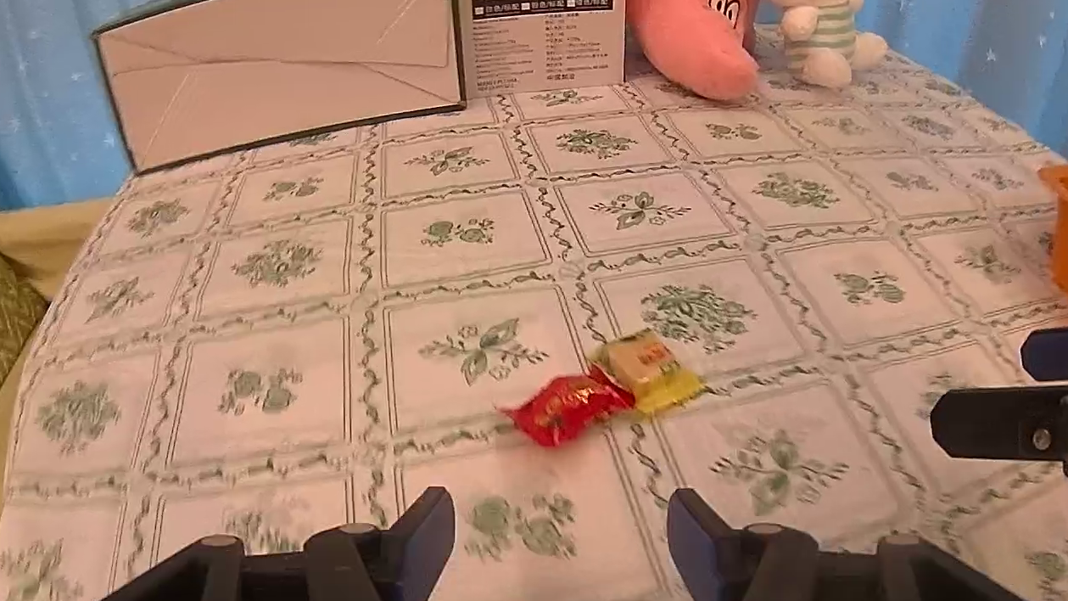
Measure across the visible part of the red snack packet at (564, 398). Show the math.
Actual size ≈ 2.2 cm
Edges: (554, 379), (582, 430)
Apparent size = √((582 - 554)² + (430 - 379)²) = 58 px
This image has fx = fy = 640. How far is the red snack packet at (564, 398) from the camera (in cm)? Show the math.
Depth = focal length × actual size / apparent size = 640 × 2.2 / 58 = 24.3 cm
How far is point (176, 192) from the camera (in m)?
0.38
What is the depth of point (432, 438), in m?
0.24
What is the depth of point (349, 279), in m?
0.31
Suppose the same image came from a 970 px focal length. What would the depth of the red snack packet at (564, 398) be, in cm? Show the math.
Depth = focal length × actual size / apparent size = 970 × 2.2 / 58 = 36.8 cm
